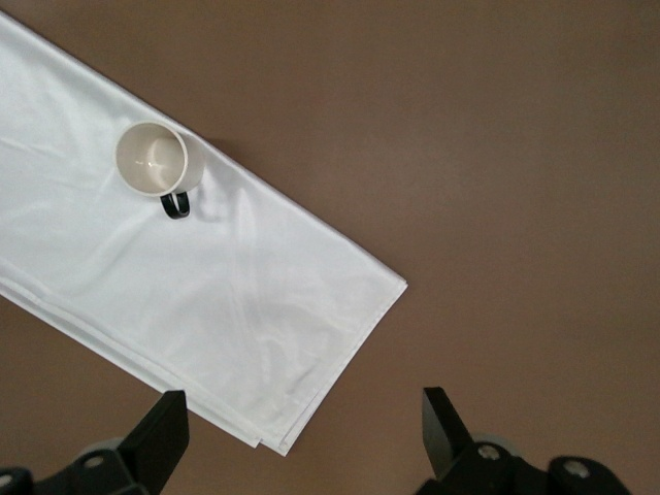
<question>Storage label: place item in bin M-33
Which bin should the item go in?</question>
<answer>bin M-33</answer>
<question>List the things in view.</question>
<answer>mug, folded cloth, brown surface, gripper fingers</answer>
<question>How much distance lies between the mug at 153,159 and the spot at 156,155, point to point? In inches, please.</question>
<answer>0.3</answer>
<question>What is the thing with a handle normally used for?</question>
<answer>holding drinks</answer>
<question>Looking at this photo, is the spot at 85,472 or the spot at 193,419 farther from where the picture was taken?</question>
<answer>spot at 193,419</answer>
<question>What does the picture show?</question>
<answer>A white mug with a black handle sits on a folded white cloth on a brown surface, with black gripper fingers at the bottom edge.</answer>
